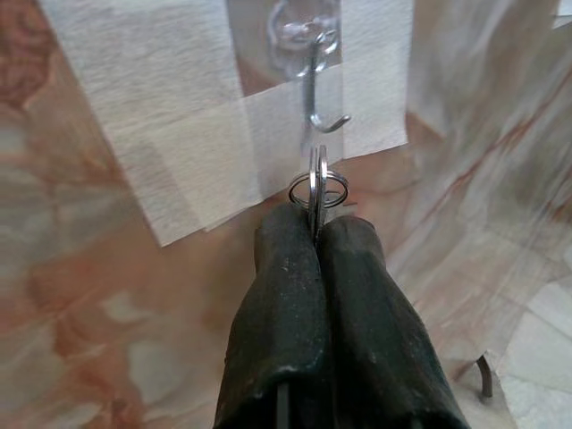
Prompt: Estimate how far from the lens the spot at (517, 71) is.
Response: about 0.19 meters

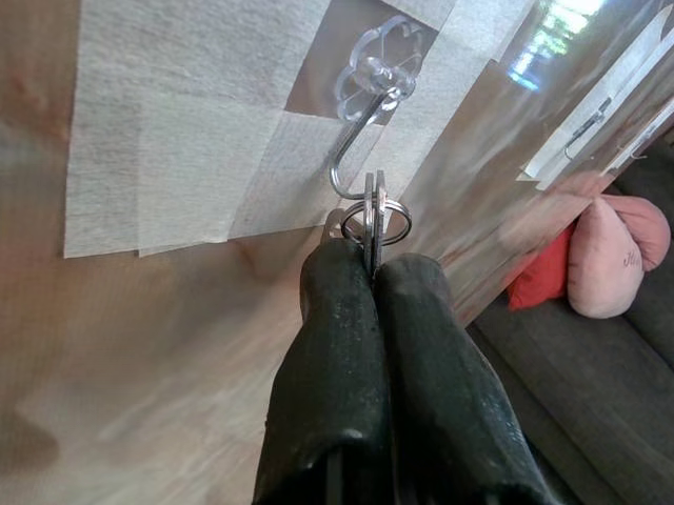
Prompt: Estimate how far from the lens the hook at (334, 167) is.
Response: about 0.11 meters

